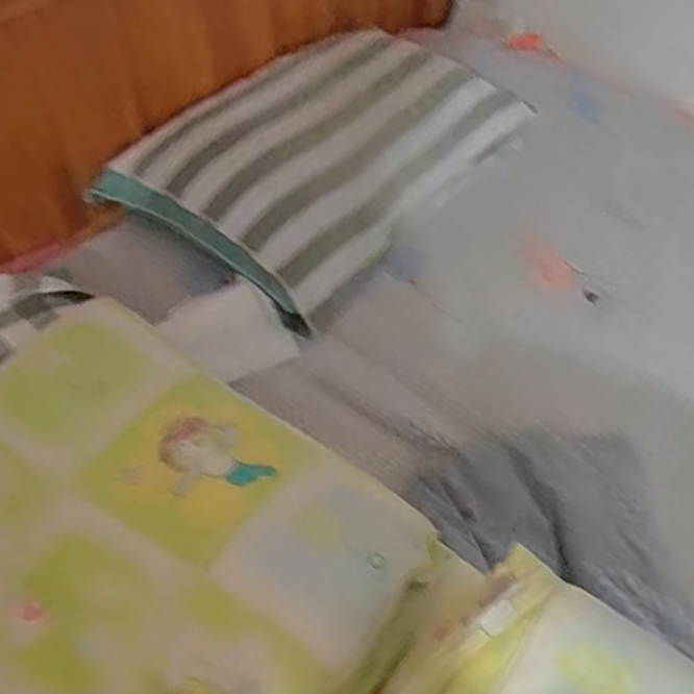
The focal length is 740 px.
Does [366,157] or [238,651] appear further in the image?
[366,157]

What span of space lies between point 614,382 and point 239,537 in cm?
63.7

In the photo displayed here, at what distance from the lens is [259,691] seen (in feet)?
1.808

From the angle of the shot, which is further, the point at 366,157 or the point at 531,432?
the point at 366,157

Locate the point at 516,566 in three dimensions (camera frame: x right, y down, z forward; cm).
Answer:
(12.5, 16.2, 54.7)

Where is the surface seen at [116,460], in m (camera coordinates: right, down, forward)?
(-0.202, 0.099, 0.648)

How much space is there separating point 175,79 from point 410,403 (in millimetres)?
749

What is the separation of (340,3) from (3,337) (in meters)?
1.178

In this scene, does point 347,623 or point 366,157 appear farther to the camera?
point 366,157

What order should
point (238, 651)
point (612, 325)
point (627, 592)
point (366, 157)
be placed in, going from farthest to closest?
1. point (366, 157)
2. point (612, 325)
3. point (627, 592)
4. point (238, 651)

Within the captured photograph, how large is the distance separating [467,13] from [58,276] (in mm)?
1246

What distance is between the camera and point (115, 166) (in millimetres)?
1166

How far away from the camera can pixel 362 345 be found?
3.437 feet

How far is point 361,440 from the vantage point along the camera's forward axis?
0.959m

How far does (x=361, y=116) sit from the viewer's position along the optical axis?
1261 mm

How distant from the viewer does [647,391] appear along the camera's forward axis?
1.024 metres

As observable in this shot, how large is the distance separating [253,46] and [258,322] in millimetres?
633

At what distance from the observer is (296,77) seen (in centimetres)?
126.5

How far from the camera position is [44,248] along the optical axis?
1199mm

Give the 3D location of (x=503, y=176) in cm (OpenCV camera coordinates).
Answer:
(29.1, -31.6, 137.3)

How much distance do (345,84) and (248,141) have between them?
0.247 metres

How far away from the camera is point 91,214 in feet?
3.920

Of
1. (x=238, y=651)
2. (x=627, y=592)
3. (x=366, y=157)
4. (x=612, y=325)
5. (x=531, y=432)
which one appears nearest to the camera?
(x=238, y=651)
